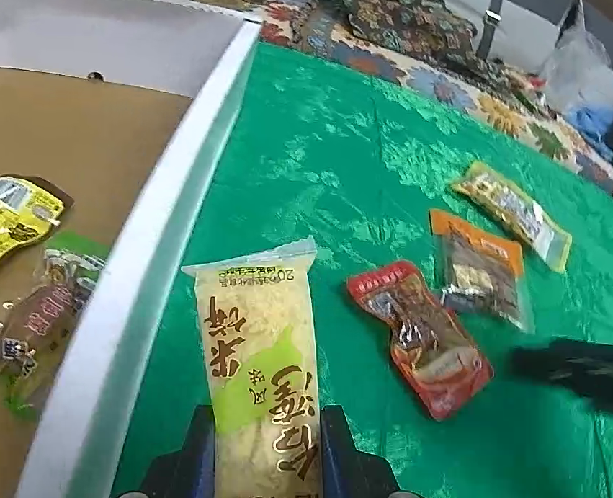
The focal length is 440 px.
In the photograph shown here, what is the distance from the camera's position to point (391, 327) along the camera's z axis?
0.974 ft

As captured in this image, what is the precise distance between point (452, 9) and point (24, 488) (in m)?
1.394

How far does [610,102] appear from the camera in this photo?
1.209 meters

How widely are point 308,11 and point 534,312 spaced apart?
2.994 feet

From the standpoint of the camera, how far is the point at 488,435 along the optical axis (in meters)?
0.270

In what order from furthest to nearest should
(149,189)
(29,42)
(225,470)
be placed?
1. (29,42)
2. (149,189)
3. (225,470)

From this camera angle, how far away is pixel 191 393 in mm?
229

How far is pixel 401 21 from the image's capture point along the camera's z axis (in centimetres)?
97.6

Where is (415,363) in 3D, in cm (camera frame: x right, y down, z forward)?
(7.3, 7.4, 28.2)

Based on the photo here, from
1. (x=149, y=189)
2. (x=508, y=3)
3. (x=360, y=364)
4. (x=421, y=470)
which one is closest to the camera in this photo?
(x=149, y=189)

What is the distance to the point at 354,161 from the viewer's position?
43.4cm

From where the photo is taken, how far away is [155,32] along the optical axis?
1.215 ft

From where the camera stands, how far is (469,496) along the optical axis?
0.235 m

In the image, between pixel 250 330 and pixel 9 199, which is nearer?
pixel 250 330

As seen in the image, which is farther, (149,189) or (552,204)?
(552,204)

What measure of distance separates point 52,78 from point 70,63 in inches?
0.98

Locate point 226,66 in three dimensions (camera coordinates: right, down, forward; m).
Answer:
(-0.053, -0.128, 0.288)

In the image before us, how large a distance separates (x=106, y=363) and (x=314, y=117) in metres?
0.393

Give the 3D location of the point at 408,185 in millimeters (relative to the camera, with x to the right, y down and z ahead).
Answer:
(103, -65, 439)

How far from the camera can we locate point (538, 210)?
46.2 centimetres

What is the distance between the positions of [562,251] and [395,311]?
0.254m

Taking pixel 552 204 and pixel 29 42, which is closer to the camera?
pixel 29 42

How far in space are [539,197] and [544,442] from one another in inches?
14.37
